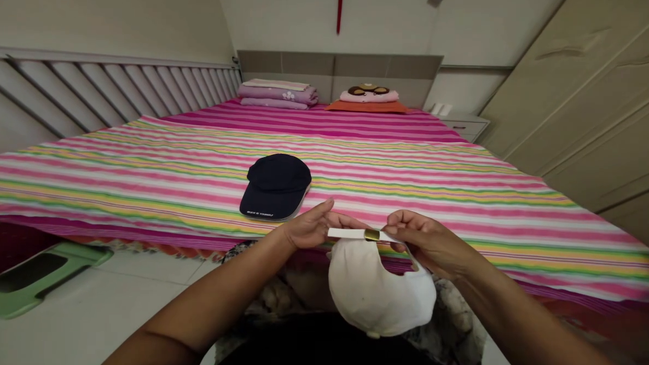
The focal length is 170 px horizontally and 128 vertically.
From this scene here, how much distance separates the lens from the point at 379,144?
880mm

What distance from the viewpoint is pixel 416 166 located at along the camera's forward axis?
27.57 inches

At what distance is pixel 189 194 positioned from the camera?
1.676 ft

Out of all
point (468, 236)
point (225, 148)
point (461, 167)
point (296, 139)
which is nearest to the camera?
point (468, 236)

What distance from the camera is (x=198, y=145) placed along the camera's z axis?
0.80 meters

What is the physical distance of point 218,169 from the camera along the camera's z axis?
628mm

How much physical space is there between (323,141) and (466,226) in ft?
2.38

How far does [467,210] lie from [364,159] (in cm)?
40.6

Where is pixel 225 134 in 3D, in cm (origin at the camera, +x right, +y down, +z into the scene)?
(-54.3, -35.1, 93.5)

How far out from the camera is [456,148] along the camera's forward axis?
872mm

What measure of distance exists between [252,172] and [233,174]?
187 mm

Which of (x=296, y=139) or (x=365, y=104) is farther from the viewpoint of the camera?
(x=365, y=104)

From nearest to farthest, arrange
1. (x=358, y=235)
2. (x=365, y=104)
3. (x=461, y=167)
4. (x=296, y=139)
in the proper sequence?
(x=358, y=235) → (x=461, y=167) → (x=296, y=139) → (x=365, y=104)

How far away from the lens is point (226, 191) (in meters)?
0.53

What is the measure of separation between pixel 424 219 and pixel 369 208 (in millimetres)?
264

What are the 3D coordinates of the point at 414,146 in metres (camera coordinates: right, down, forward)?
(0.462, -0.249, 0.882)

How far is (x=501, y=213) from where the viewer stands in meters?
0.49

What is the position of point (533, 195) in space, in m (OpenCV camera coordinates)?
(0.683, 0.055, 0.563)

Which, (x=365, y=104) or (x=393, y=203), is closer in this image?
(x=393, y=203)

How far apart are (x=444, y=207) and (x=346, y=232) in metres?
0.40

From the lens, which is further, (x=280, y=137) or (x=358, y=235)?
(x=280, y=137)

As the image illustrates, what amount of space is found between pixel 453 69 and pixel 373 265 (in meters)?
2.28

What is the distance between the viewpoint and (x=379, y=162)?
28.03 inches
